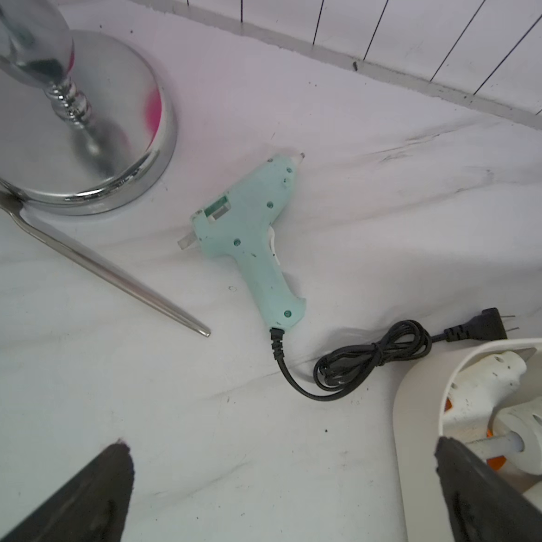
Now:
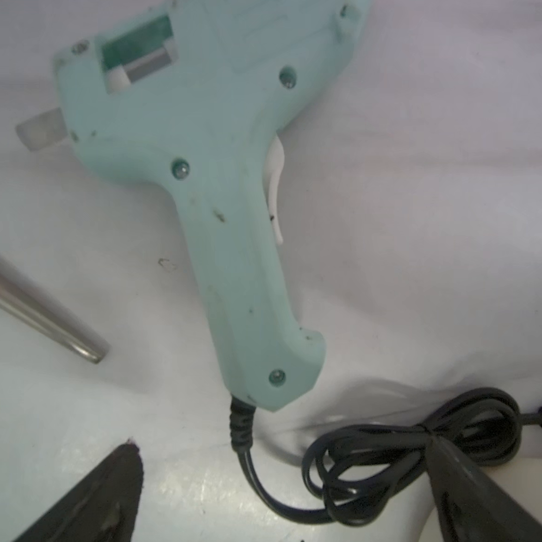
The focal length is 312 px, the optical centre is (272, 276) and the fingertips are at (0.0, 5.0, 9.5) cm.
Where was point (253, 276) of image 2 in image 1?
[269, 273]
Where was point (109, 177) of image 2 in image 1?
[209, 256]
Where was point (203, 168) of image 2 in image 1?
[245, 240]
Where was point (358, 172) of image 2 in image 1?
[309, 234]
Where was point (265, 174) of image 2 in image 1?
[268, 238]
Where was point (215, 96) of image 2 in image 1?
[246, 215]
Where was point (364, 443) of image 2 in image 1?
[341, 355]
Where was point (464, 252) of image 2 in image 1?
[370, 257]
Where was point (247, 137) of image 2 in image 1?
[259, 226]
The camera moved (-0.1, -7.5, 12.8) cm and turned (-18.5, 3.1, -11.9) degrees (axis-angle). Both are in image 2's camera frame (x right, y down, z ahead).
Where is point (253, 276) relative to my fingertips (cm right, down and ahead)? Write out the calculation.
In image 1: (269, 273)
Lens distortion: small
Corrected for the turn = (269, 273) rotated by (18.5, -3.1, 11.9) degrees = (263, 166)
Shift in y = 166 − 276 = -110 px
Pixels from centre = 166 − 276 = -110 px
Depth = (focal length × move down − pixels from centre × move ahead) / shift = (312 × (-7.5) − (-110) × 12.8) / (-110) = (-2340 − (-1408)) / (-110) = -932 / (-110) = 8.5 cm
Right of the camera = (x − centre x) × depth / focal length = (253 − 272) × 8.5 / 312 = -0.5 cm
Down from the camera = (y − centre y) × depth / focal length = (276 − 276) × 8.5 / 312 = 0.0 cm
From the fingertips = (right, down, depth) − fingertips = (-0.5, 0.0, 8.5) − (0.0, 5.0, 9.5) = (-0.5, -5.0, -1.0) cm
Would the fingertips close on that exact spot? no
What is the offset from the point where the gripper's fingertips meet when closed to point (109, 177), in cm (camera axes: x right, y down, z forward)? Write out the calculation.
In image 1: (209, 256)
Lens distortion: small
Corrected for the turn = (209, 256) rotated by (18.5, -3.1, 11.9) degrees = (202, 132)
Shift in x = 202 − 109 = 93 px
Pixels from centre = 202 − 272 = -70 px
Depth = (focal length × move right − pixels from centre × move ahead) / shift = (312 × (-0.1) − (-70) × 12.8) / 93 = (-31.2 − (-896)) / 93 = 864.8 / 93 = 9.3 cm
Right of the camera ≈ -4.9 cm
Down from the camera ≈ -2.8 cm
From the fingertips = (right, down, depth) − fingertips = (-4.9, -2.8, 9.3) − (0.0, 5.0, 9.5) = (-4.9, -7.8, -0.2) cm
Would the fingertips close on that exact spot? no
